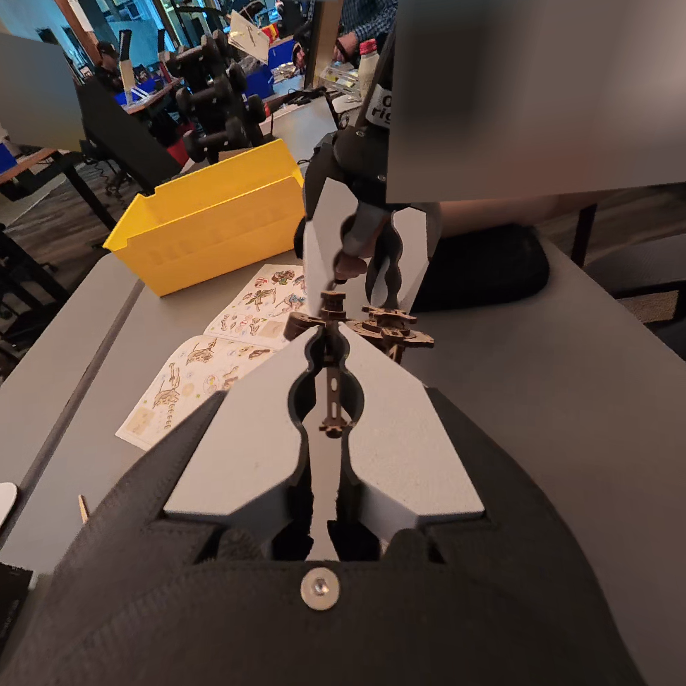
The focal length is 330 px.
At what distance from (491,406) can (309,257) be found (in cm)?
17.9

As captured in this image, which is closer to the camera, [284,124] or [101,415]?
[101,415]

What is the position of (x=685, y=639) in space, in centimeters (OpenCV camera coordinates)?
(15.9, 13.9, 15.6)

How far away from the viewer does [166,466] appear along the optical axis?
0.071 metres

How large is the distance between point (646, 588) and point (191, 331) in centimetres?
46.7

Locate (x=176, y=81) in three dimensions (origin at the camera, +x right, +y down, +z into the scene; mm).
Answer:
(-1985, -3058, 3983)

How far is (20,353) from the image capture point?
199.5cm

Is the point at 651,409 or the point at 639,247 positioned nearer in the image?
the point at 651,409

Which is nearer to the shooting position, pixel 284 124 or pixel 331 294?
pixel 331 294

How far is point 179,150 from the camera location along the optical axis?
12.772ft

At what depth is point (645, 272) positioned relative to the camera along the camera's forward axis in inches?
18.13

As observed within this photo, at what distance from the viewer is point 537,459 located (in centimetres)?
22.7

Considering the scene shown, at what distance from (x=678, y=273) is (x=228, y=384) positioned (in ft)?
1.865

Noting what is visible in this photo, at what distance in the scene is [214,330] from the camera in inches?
16.51

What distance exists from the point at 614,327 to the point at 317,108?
1.350m

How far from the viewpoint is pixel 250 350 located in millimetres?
364

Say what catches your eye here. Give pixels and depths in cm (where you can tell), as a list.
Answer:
- yellow bin (209,230): 46.6 cm
- open instruction booklet (209,372): 35.3 cm
- model (389,329): 16.5 cm
- wooden stick (82,507)

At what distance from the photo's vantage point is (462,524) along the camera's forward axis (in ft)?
0.205
